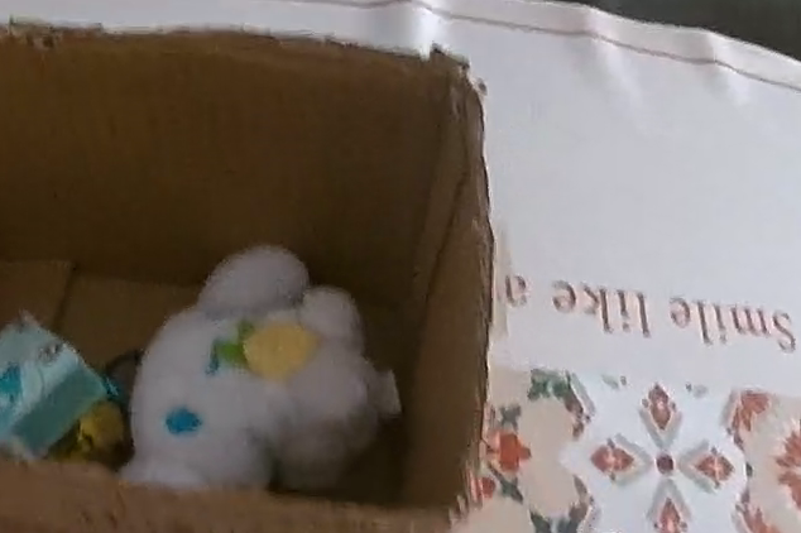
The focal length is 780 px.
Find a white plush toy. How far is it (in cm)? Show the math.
Location: (259, 384)
Opposite edges: (165, 323), (339, 476)
Size in pixels = sqrt((339 - 165)^2 + (476 - 323)^2) = 232 px
Physical size ≈ 8.5 cm
Distance = focal length * physical size / size in pixels = 780 * 8.5 / 232 = 28.6 cm
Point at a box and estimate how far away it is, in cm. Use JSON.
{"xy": [104, 167], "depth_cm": 29.0}
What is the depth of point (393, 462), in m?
0.309
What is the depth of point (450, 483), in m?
0.181
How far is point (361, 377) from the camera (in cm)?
26.4
